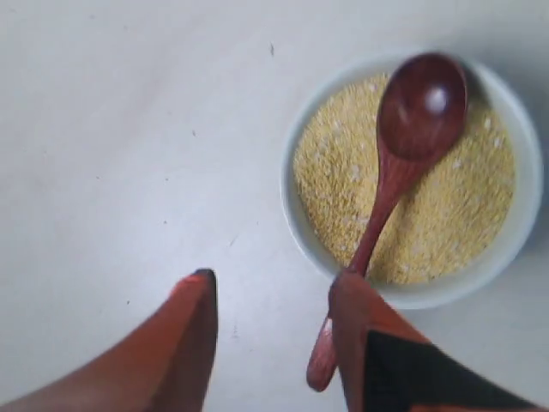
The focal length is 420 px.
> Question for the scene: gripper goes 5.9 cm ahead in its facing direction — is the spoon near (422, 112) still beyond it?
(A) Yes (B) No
A
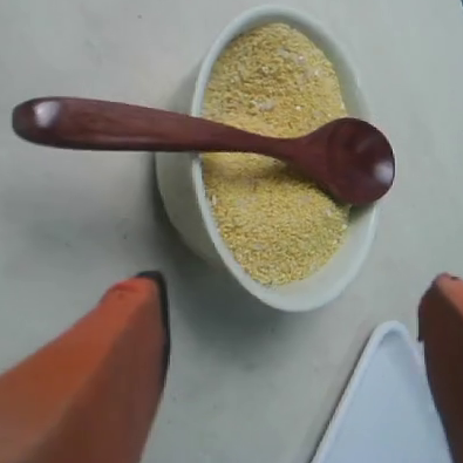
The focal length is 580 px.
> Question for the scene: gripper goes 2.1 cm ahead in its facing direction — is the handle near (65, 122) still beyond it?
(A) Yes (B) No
A
